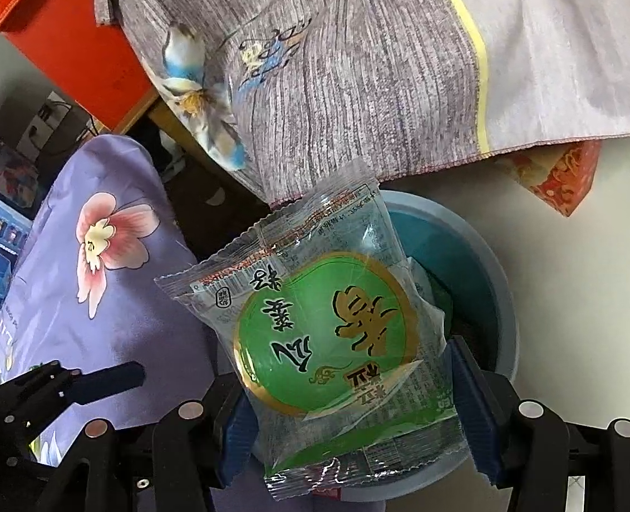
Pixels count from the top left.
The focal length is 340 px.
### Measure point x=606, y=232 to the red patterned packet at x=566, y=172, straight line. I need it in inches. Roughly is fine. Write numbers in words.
seven inches

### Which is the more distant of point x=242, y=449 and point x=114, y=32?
point x=114, y=32

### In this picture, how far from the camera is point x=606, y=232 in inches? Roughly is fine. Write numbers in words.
twenty inches

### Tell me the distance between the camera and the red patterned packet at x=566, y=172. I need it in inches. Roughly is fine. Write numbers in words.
eighteen inches

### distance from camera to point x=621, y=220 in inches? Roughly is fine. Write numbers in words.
nineteen inches

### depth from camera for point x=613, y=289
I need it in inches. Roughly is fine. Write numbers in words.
eighteen inches

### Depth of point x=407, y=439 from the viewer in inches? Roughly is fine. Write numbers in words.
four inches

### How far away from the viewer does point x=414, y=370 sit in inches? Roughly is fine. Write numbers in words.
four inches

